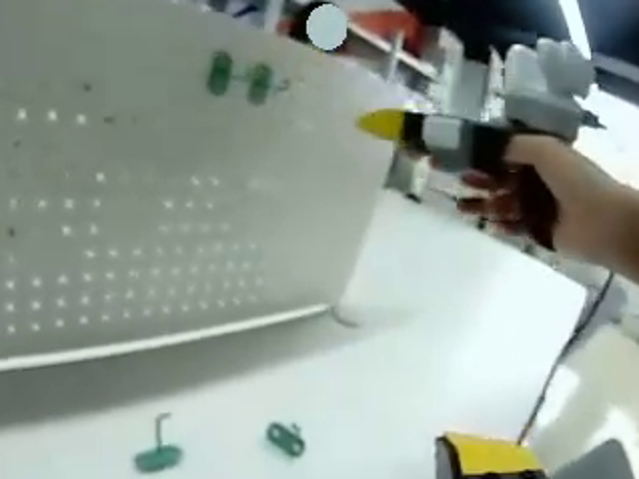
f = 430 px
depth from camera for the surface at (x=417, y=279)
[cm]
It's roughly 101.1 centimeters from the lens.

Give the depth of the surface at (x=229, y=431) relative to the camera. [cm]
It's about 38.4 centimeters away.

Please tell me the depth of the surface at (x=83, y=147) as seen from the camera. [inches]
Its depth is about 12.2 inches.

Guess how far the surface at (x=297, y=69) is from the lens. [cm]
Depth: 44.9 centimeters.

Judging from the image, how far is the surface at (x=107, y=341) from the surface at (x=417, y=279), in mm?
They're about 759 millimeters apart.

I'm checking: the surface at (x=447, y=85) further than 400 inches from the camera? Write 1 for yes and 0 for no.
0

